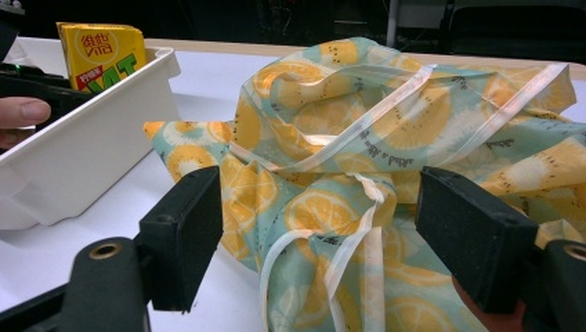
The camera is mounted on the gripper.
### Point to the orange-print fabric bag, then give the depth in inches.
(386, 159), 6.3 in

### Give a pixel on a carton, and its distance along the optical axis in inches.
(100, 56), 10.8 in

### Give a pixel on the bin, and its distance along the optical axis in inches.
(89, 151), 9.8 in

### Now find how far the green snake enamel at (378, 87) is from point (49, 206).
The camera can't see the green snake enamel from here.

